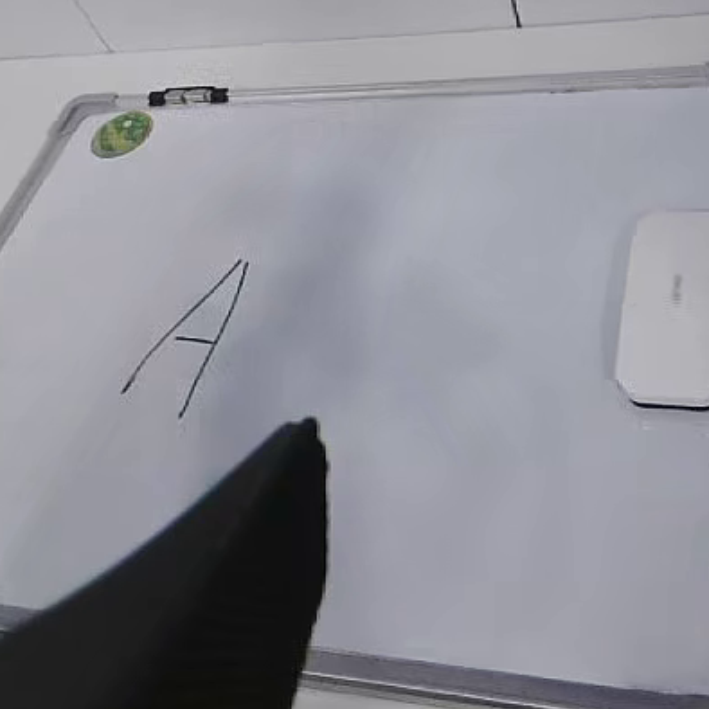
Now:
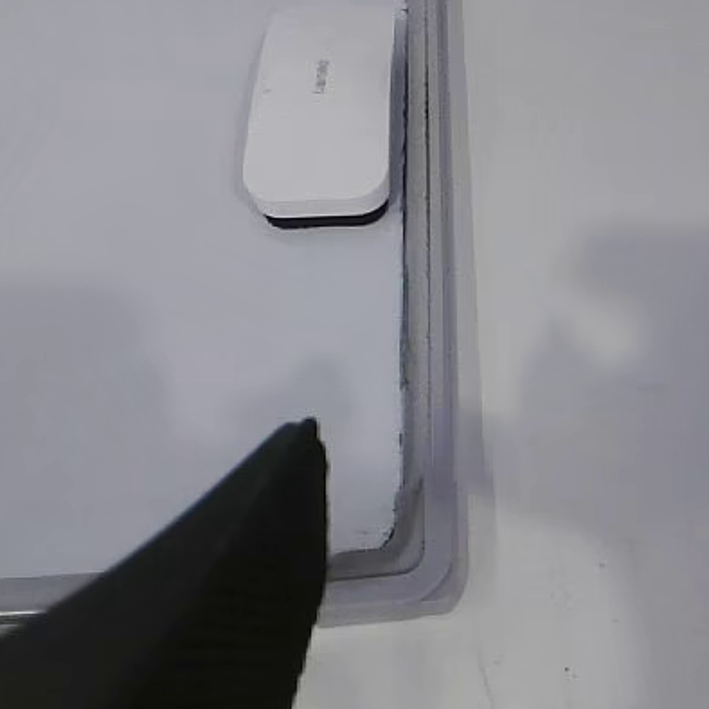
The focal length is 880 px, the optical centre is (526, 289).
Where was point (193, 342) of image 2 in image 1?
[577, 498]
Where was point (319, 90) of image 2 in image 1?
[675, 303]
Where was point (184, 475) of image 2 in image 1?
[574, 607]
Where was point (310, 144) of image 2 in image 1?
[667, 350]
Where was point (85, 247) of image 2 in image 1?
[501, 407]
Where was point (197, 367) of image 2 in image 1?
[580, 520]
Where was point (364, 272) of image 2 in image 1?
[704, 454]
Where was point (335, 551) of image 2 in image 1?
[683, 692]
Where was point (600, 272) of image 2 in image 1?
out of view
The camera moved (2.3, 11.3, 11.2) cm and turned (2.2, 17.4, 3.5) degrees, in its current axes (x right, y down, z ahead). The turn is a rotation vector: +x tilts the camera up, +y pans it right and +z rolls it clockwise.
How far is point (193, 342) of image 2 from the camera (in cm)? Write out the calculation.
Match in image 1: (577, 498)
Lens distortion: small
Without the rotation = (577, 498) rotated by (-2.2, -17.4, -3.5) degrees = (319, 545)
Shift in y = 545 - 342 = 203 px
Pixels from centre = 545 - 289 = 256 px
Depth = (focal length * move down - pixels from centre * move ahead) / shift = (880 * 11.3 - 256 * 11.2) / 203 = (9944 - 2867.2) / 203 = 7076.8 / 203 = 34.9 cm
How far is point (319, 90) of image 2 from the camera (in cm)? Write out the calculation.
Match in image 1: (675, 303)
Lens distortion: small
Without the rotation = (675, 303) rotated by (-2.2, -17.4, -3.5) degrees = (407, 336)
Shift in y = 336 - 90 = 246 px
Pixels from centre = 336 - 289 = 47 px
Depth = (focal length * move down - pixels from centre * move ahead) / shift = (880 * 11.3 - 47 * 11.2) / 246 = (9944 - 526.4) / 246 = 9417.6 / 246 = 38.3 cm
